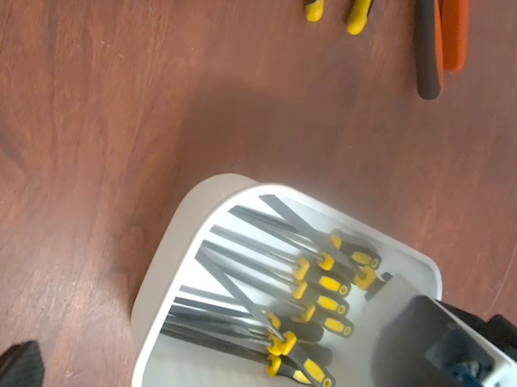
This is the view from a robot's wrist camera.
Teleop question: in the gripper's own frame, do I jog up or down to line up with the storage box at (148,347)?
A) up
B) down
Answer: B
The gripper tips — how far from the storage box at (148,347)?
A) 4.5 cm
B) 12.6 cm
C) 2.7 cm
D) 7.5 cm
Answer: B
